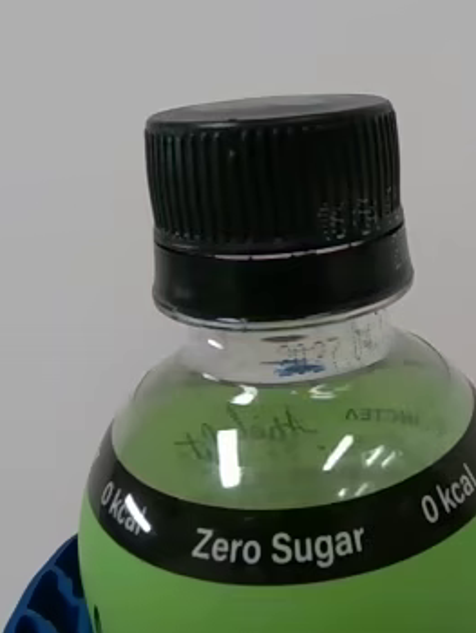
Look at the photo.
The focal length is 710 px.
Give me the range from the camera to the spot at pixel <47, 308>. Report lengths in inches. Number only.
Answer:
17.0
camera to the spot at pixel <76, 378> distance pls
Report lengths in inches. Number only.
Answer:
17.2
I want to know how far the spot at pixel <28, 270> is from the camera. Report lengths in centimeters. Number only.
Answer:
43.1
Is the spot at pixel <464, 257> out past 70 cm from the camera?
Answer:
No
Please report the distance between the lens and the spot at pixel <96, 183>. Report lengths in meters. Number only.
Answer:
0.418
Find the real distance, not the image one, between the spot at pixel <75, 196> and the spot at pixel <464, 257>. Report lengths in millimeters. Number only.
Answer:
225
